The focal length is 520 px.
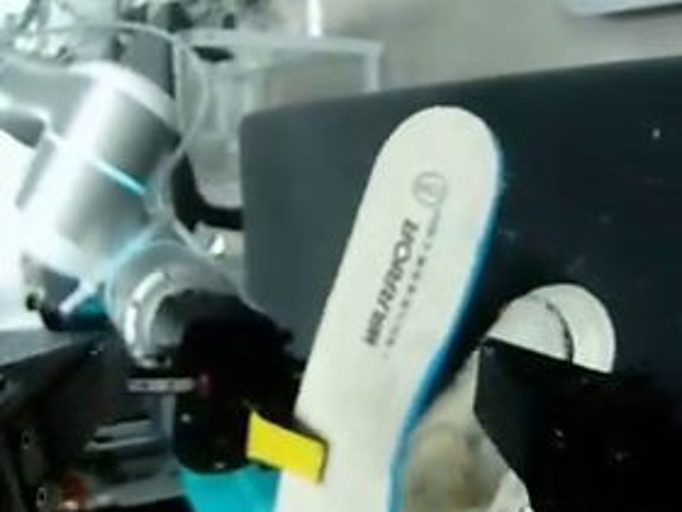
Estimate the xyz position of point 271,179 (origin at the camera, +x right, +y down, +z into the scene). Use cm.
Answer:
(-9.9, -11.0, 73.1)

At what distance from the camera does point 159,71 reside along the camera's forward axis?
133.4 cm

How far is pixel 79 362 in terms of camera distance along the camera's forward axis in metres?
0.086

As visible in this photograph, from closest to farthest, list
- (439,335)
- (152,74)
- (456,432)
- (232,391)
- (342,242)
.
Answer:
(439,335), (232,391), (456,432), (342,242), (152,74)

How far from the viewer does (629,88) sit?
0.861ft

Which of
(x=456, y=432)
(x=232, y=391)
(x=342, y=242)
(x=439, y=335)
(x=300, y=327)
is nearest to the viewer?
(x=439, y=335)

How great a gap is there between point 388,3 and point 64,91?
54.53 inches

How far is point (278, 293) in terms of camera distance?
749 mm

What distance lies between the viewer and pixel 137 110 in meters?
0.361

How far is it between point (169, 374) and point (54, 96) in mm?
256

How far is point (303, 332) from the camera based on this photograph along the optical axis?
69.7 cm

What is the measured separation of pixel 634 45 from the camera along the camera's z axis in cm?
86.0

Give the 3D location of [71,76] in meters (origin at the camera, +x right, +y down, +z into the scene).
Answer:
(-0.222, -0.143, 0.365)

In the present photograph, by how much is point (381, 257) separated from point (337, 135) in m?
0.382

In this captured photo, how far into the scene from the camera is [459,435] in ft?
1.106

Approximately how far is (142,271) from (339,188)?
261 millimetres

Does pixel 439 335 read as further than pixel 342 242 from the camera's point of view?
No

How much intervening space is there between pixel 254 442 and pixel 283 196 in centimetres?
50.0

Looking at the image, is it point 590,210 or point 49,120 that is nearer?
point 590,210

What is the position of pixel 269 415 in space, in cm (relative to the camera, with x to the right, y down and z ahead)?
(-3.3, 7.8, 24.1)

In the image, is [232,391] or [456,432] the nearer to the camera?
[232,391]

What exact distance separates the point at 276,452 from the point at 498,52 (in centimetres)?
119.6

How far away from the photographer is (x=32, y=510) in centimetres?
6.4
